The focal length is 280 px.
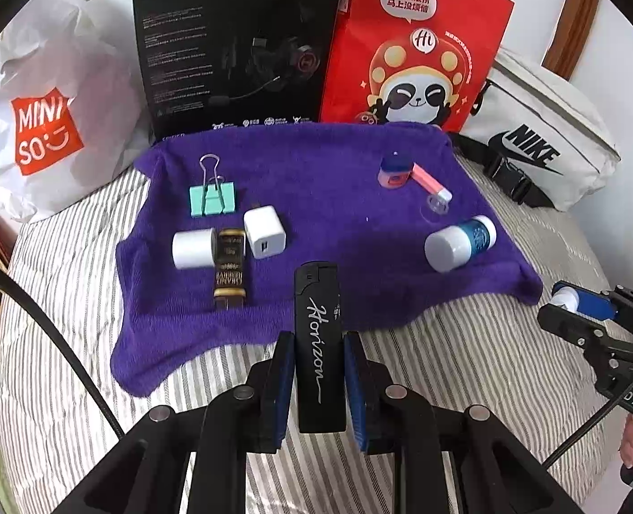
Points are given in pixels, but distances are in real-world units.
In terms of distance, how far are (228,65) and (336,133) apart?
0.14 m

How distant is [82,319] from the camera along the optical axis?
17.1 cm

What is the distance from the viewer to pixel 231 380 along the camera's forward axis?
0.17 m

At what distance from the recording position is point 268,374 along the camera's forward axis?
0.281 feet

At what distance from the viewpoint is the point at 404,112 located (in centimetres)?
31.5

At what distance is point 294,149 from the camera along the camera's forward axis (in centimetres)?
28.7

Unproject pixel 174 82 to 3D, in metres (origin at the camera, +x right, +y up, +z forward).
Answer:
(-0.152, 0.190, 0.225)

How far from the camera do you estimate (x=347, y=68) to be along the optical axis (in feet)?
0.85

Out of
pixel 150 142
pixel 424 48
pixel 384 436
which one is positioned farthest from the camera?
pixel 150 142

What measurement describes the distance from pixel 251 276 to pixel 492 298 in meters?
0.23

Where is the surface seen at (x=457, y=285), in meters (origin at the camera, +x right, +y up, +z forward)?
(0.110, -0.022, 0.195)

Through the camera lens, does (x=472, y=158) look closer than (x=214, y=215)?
No

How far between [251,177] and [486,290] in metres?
0.26

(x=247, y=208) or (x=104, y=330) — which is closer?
(x=104, y=330)

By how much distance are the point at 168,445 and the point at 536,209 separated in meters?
0.51

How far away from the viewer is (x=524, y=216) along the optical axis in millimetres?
318

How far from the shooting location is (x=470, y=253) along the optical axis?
0.22 metres

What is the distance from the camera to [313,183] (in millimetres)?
274

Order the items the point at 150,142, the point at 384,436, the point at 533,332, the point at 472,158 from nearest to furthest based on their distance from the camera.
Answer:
the point at 384,436, the point at 533,332, the point at 150,142, the point at 472,158

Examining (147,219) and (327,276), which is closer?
(327,276)

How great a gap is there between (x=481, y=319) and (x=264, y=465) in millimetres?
217

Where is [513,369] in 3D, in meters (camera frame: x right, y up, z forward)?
(0.182, -0.102, 0.192)
